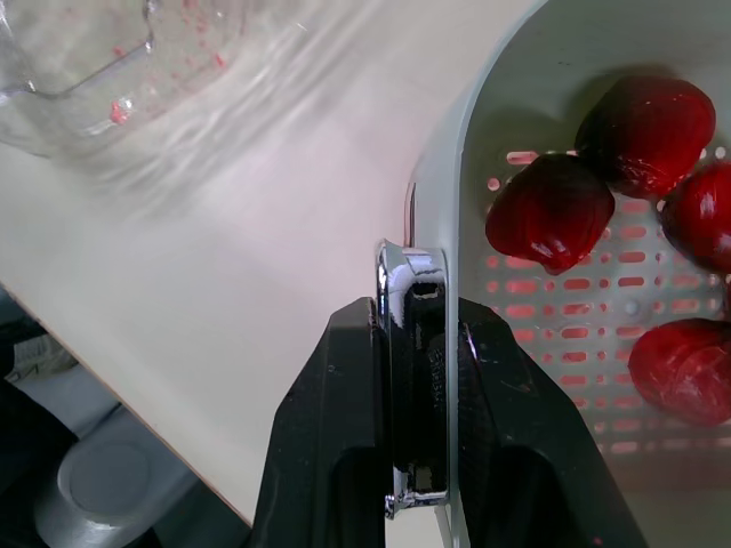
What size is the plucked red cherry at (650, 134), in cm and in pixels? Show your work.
Real size ≈ 3.2 cm
Endpoints: (603, 97), (692, 166)
Apparent size = √((692 - 603)² + (166 - 97)²) = 113 px
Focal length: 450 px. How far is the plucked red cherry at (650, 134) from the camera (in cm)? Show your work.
Depth = focal length · real size / apparent size = 450 · 3.2 / 113 = 12.7 cm
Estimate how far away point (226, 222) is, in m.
0.23
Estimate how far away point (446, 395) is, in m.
0.07
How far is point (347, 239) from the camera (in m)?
0.22
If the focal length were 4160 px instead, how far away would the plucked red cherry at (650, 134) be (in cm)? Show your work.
Depth = focal length · real size / apparent size = 4160 · 3.2 / 113 = 117.8 cm
